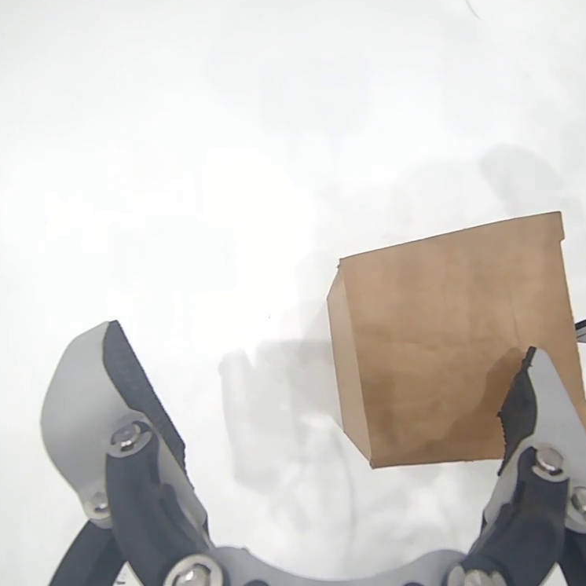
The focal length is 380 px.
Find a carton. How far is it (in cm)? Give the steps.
Location: (452, 337)
Edges: (436, 235), (477, 459)
Apparent size = sqrt((477 - 436)^2 + (459 - 235)^2) = 228 px
True size: about 8.1 cm
Depth = focal length * true size / apparent size = 380 * 8.1 / 228 = 13.5 cm
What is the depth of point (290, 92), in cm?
23.5
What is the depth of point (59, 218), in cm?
21.2
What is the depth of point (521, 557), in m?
0.066
